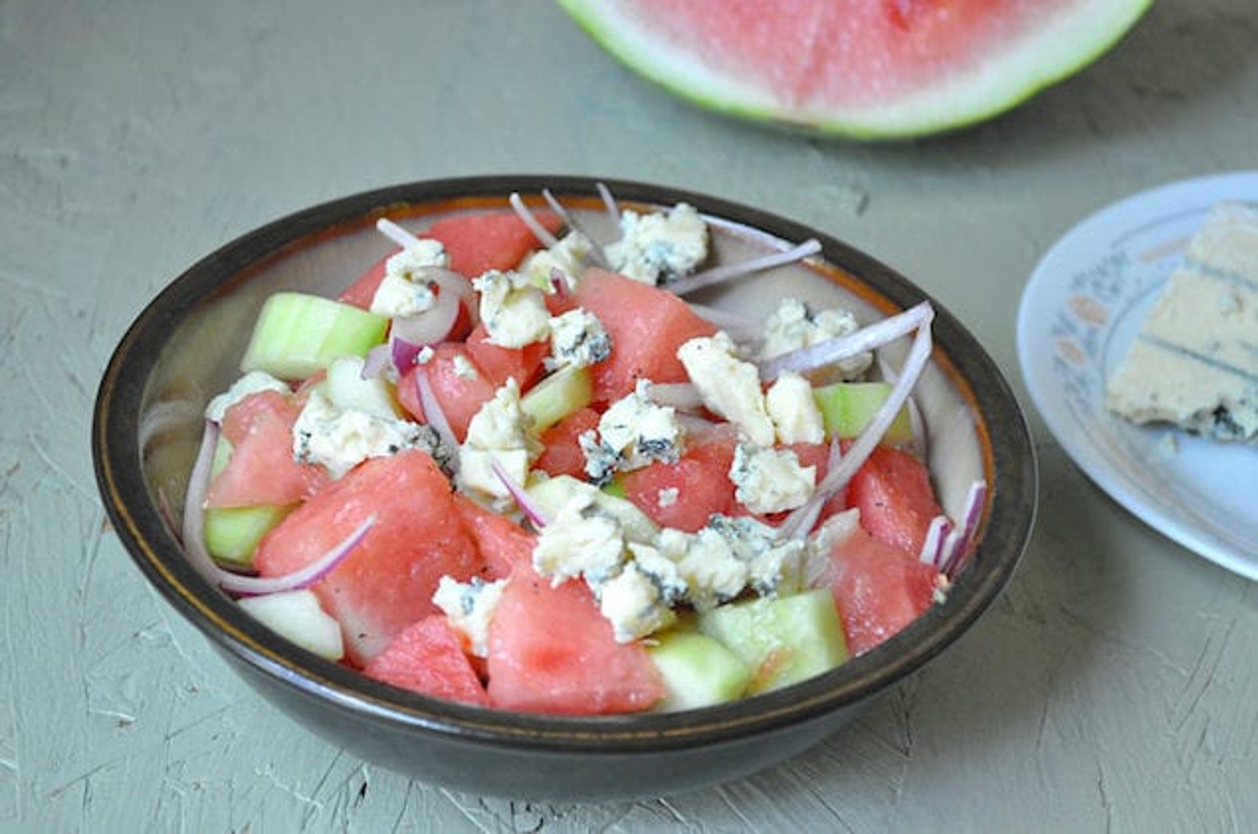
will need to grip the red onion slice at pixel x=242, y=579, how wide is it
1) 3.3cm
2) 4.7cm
1)
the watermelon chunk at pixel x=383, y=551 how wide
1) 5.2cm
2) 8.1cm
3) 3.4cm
3)
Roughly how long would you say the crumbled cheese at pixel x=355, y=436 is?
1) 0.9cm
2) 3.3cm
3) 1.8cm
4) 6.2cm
2)
